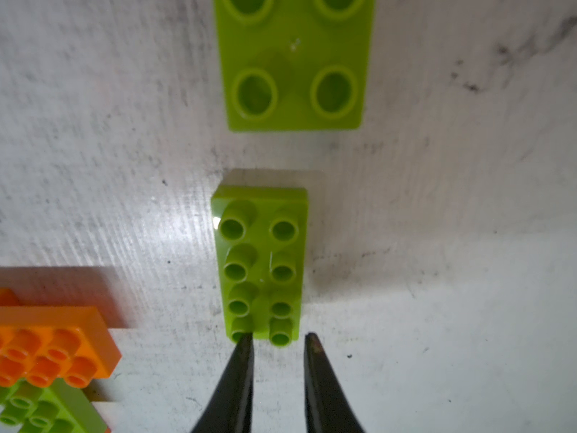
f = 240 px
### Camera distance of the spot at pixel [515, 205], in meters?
Approximately 0.100 meters.

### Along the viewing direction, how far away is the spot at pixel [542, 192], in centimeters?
Approximately 9.8 centimeters.

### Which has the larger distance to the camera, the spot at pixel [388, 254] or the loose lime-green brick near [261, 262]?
The spot at pixel [388, 254].

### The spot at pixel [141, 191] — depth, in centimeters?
Approximately 8.7 centimeters.

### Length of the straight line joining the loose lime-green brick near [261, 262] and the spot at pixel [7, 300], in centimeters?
Approximately 12.1 centimeters.

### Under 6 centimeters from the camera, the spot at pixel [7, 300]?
No.

